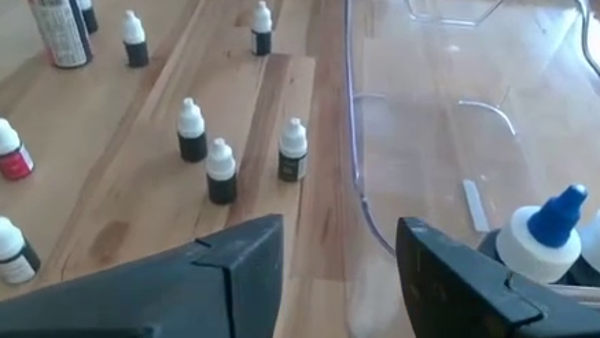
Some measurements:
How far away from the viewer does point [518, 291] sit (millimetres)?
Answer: 68 millimetres, roughly.
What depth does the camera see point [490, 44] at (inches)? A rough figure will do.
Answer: I'd estimate 18 inches.
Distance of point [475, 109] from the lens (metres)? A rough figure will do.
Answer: Maybe 0.38 metres.
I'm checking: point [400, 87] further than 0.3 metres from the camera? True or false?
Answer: True.
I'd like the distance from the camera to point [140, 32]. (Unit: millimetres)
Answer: Estimated at 371 millimetres.
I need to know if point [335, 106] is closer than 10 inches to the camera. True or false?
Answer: False.
